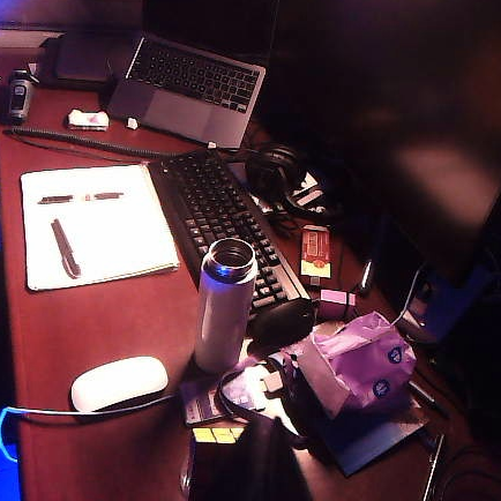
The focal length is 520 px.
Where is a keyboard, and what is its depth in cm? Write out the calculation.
Pixel: (208, 207)
Endpoints: (183, 255), (261, 212)
Span in the image = sqrt((261 - 183)^2 + (255 - 212)^2) = 89 px
Physical span ≈ 16.2 cm
Depth = focal length * physical span / span in the image = 520 * 16.2 / 89 = 94.7 cm
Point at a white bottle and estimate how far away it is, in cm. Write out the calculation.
Pixel: (229, 273)
Endpoints: (198, 301), (250, 310)
Span in the image = sqrt((250 - 198)^2 + (310 - 301)^2) = 53 px
Physical span ≈ 6.5 cm
Depth = focal length * physical span / span in the image = 520 * 6.5 / 53 = 63.8 cm
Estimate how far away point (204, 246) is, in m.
0.89
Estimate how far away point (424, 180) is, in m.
0.77
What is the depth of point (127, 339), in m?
0.74
